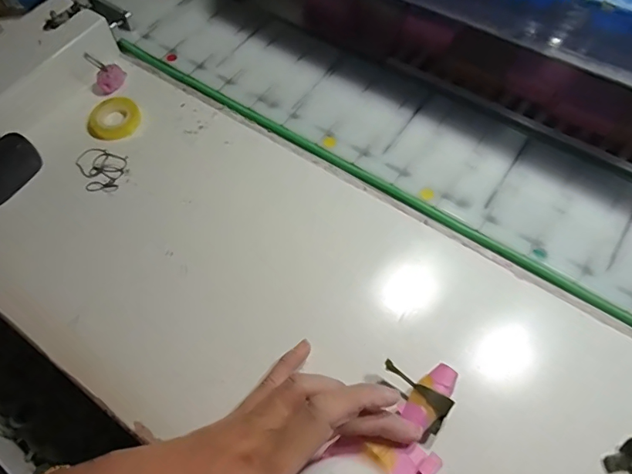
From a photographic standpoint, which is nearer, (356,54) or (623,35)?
(623,35)

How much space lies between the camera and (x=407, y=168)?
0.401 m

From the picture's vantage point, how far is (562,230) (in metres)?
0.378

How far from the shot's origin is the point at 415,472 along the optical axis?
0.268 metres

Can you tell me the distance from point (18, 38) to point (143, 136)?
0.512ft

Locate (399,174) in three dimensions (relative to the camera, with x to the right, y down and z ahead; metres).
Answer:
(0.070, -0.052, 0.401)

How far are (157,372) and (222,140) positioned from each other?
253 mm

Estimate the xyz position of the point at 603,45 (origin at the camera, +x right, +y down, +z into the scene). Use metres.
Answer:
(0.197, -0.133, 0.338)

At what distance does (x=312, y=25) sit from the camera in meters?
0.495

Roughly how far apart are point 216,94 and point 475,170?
0.249 metres

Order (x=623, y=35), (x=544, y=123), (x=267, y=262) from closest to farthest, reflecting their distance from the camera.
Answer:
(x=623, y=35), (x=544, y=123), (x=267, y=262)

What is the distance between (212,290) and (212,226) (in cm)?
7.7

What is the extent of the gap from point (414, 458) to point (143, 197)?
0.296m

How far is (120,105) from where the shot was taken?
0.437 m

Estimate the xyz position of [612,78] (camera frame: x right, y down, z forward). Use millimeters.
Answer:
(197, -106, 327)

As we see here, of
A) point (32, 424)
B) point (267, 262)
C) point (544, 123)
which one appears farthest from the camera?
point (267, 262)

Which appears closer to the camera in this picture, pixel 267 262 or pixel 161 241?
pixel 161 241

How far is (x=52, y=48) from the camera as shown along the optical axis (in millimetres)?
425

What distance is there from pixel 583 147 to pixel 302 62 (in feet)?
0.880

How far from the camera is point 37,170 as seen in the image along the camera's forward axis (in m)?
0.408

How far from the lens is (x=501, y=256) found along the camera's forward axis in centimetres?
37.4

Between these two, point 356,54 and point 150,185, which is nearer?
point 150,185

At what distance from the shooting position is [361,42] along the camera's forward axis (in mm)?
481
